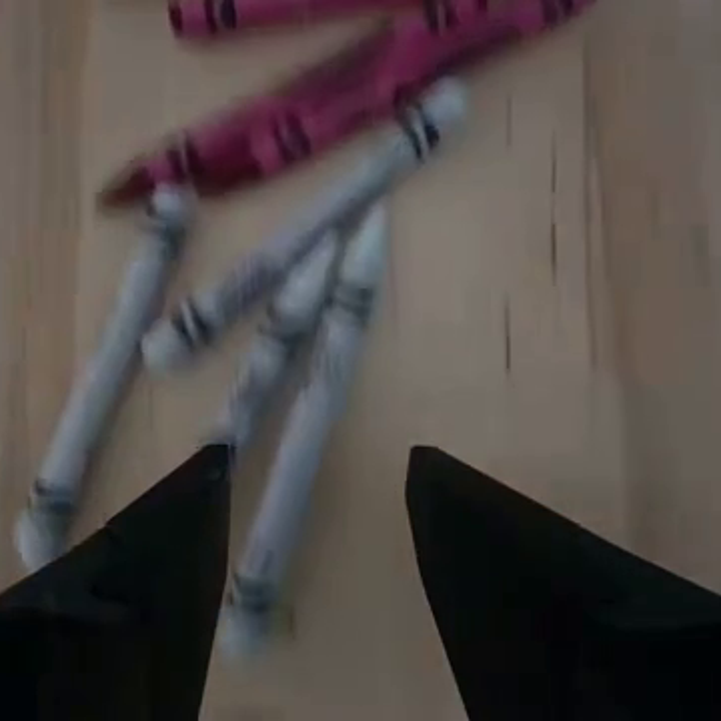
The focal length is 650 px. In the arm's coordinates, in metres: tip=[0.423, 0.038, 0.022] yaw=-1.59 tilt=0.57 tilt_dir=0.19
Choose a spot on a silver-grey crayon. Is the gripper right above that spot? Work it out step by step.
Silver-grey crayon: pixel (255, 581)
Spot straight below the gripper: (331, 483)
Offset right in the image ≈ -0.016 m
Offset up in the image ≈ -0.019 m
Image right, in the arm's axes = (cos(yaw), sin(yaw)) = (cos(-1.59), sin(-1.59)) = (-0.019, -1.000)
Image up, in the arm's axes = (-sin(yaw), cos(yaw)) = (1.000, -0.019)
Move = offset right × image right + offset up × image up = -0.016 × (-0.019, -1.000) + (-0.019) × (1.000, -0.019) = (-0.019, 0.016) m
Goal = tip + move = (0.423, 0.038) + (-0.019, 0.016) = (0.404, 0.054) m
Length of the move = √((-0.019)² + 0.016²) = 0.025 m
Lined up (within 0.02 m)? 0.025 ≥ 0.02, so no
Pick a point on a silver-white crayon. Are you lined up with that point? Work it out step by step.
Silver-white crayon: pixel (47, 517)
Spot straight below the gripper: (331, 483)
Offset right in the image ≈ -0.056 m
Offset up in the image ≈ -0.007 m
Image right, in the arm's axes = (cos(yaw), sin(yaw)) = (cos(-1.59), sin(-1.59)) = (-0.019, -1.000)
Image up, in the arm's axes = (-sin(yaw), cos(yaw)) = (1.000, -0.019)
Move = offset right × image right + offset up × image up = -0.056 × (-0.019, -1.000) + (-0.007) × (1.000, -0.019) = (-0.006, 0.056) m
Goal = tip + move = (0.423, 0.038) + (-0.006, 0.056) = (0.417, 0.094) m
Length of the move = √((-0.006)² + 0.056²) = 0.056 m
Lined up (within 0.02 m)? 0.056 ≥ 0.02, so no
